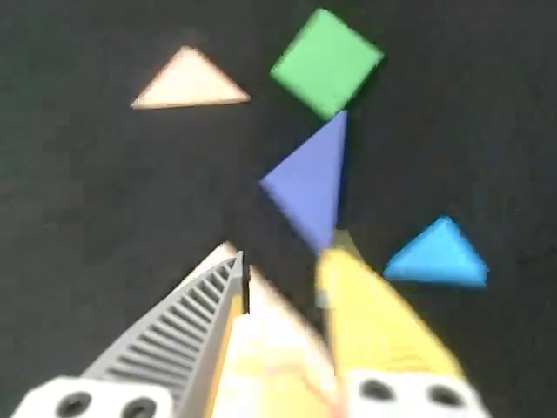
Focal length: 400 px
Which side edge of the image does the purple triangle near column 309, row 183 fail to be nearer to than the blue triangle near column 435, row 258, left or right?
right

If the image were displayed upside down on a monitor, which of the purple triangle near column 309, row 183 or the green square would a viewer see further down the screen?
the green square

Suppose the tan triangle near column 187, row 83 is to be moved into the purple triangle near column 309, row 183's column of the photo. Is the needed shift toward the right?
yes

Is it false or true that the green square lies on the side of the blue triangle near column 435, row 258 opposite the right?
true

